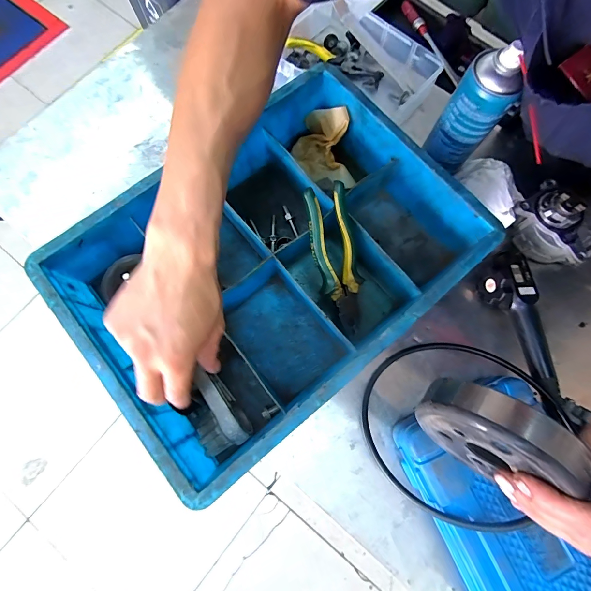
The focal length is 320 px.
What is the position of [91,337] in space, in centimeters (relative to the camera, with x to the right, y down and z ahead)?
(-20.7, 4.3, 33.0)

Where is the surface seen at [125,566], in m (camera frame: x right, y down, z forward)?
(-0.557, 0.891, 1.066)

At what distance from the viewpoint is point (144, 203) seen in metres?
0.380

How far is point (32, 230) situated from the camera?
0.455 metres

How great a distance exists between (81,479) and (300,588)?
32.24 inches

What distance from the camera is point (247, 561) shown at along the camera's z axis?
107.8cm

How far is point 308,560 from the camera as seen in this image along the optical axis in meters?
1.079

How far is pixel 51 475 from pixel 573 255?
5.005ft

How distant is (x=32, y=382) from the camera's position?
119.3 centimetres

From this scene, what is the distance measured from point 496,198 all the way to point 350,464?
401 millimetres

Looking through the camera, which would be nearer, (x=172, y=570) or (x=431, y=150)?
(x=431, y=150)

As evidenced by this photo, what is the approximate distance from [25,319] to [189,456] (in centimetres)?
128.4

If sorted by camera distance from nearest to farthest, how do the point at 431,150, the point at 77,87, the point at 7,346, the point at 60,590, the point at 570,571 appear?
the point at 570,571, the point at 431,150, the point at 77,87, the point at 60,590, the point at 7,346

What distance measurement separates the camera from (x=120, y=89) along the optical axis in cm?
53.0

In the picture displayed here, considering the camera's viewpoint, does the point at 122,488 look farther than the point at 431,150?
Yes

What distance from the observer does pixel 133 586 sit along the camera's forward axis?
3.442 feet

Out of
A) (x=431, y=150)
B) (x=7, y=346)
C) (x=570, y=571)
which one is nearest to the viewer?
(x=570, y=571)

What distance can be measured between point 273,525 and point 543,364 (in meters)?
1.091

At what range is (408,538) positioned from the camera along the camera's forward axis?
369 millimetres

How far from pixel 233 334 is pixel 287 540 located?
3.387 ft

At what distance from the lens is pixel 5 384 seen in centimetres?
119.3

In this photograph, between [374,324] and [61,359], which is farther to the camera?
[61,359]

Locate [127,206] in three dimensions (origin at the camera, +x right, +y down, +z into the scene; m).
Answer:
(-0.190, -0.101, 0.367)
